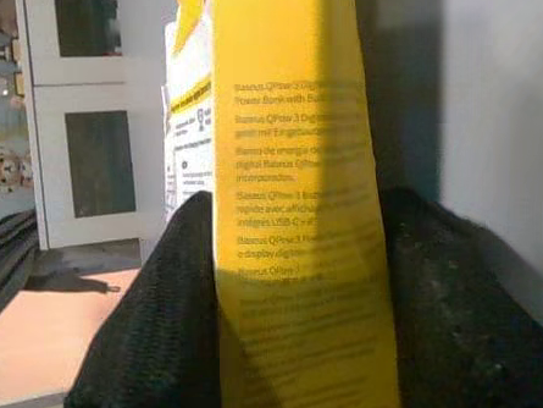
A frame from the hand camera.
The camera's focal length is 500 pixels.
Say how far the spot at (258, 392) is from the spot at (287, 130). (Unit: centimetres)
4.1

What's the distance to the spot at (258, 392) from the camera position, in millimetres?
77

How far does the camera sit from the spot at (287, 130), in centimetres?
7.9

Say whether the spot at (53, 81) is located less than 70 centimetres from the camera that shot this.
no

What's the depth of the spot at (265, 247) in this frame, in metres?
0.077

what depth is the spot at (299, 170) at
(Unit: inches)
3.1

